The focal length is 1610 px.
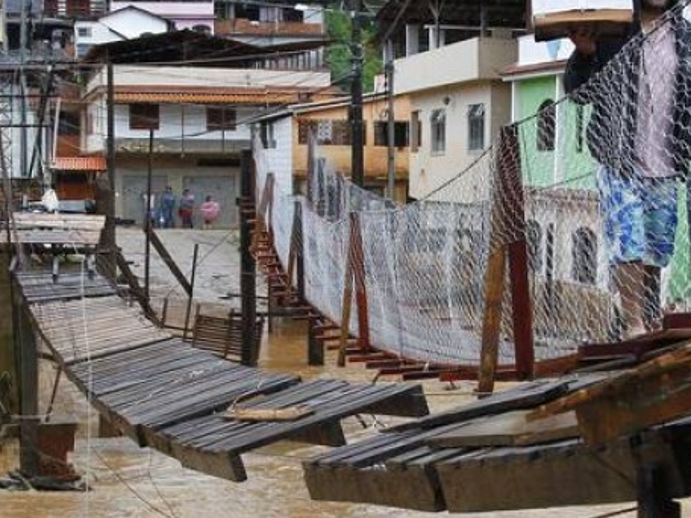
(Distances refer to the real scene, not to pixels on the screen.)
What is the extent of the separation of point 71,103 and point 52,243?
15.4m

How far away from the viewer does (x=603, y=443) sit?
339 centimetres

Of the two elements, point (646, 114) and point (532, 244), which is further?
point (532, 244)

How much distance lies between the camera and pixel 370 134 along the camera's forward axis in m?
32.9

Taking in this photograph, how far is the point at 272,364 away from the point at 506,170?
1145 cm

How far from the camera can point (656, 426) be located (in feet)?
10.7

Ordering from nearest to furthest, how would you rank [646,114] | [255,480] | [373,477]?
[373,477] → [646,114] → [255,480]

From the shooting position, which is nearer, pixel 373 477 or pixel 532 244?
pixel 373 477

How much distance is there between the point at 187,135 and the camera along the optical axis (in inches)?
1262

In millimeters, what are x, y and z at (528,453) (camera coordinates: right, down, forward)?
(437, 466, 3836)

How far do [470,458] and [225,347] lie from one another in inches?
465

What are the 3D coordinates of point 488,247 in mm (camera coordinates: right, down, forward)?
(663, -51, 7464)

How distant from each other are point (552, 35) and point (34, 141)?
11.3 metres

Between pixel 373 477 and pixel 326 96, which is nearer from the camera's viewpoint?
pixel 373 477

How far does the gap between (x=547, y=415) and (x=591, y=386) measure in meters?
0.39

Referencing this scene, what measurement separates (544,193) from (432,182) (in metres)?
18.0

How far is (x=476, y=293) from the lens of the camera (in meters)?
8.55

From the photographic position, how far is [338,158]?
3277 centimetres

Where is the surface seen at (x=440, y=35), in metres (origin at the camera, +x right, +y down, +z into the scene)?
(1.51, -3.55, 25.86)

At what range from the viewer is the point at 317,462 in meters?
4.82

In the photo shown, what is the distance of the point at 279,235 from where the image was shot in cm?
1646

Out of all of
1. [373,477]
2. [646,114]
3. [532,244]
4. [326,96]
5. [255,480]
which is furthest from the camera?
[326,96]

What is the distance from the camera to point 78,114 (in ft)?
109
